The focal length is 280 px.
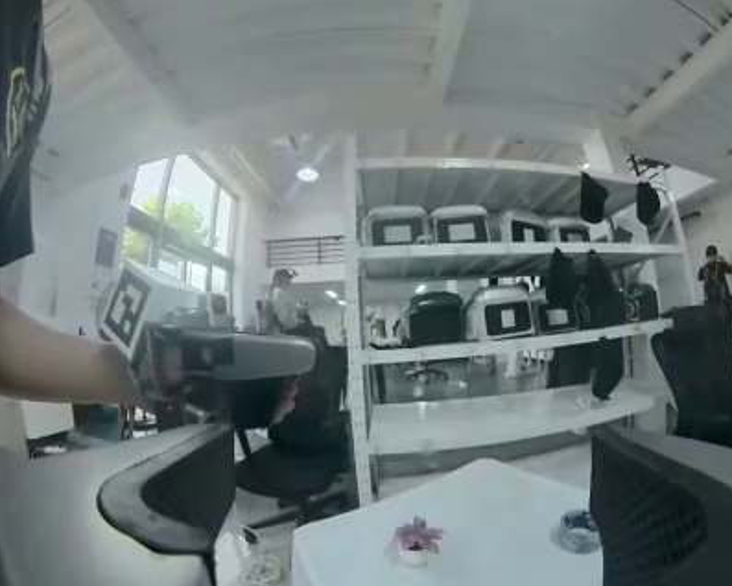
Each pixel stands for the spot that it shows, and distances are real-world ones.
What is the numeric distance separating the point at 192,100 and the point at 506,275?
8.309 feet

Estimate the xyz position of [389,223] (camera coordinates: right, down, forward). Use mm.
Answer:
(99, -300, 1191)

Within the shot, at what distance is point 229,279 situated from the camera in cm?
551.4

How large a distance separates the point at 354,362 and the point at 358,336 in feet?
0.317

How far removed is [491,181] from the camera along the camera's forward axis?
1.254m

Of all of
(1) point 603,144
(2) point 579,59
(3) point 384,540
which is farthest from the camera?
(1) point 603,144

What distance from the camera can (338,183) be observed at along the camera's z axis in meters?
5.638

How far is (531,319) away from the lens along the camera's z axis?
1.128 meters

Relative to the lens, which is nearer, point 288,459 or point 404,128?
point 288,459

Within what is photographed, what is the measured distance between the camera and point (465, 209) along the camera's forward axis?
119.9 centimetres

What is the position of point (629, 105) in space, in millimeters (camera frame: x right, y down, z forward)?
(2145, -1620, 1451)

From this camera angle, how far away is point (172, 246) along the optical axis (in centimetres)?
391.0

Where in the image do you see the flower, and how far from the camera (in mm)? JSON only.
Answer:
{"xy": [417, 540], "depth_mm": 387}

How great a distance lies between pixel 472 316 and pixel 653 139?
2718mm

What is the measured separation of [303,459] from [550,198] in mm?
1985

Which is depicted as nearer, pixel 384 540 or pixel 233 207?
pixel 384 540

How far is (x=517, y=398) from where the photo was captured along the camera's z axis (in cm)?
140.3

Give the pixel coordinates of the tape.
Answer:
(576,527)

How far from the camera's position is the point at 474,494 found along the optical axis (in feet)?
1.910
